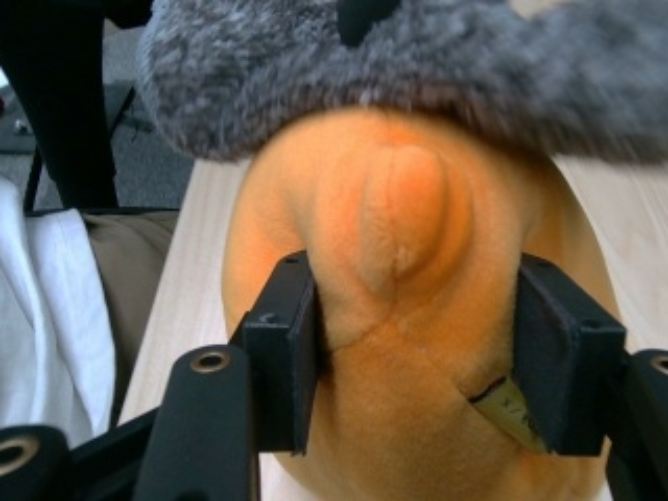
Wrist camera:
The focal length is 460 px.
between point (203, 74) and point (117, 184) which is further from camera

point (117, 184)

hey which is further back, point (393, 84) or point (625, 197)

point (625, 197)

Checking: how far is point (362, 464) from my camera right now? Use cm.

8.6

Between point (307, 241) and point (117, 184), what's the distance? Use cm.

123.7

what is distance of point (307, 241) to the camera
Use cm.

9.1

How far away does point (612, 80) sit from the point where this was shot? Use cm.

8.8

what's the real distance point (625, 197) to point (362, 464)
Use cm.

25.1

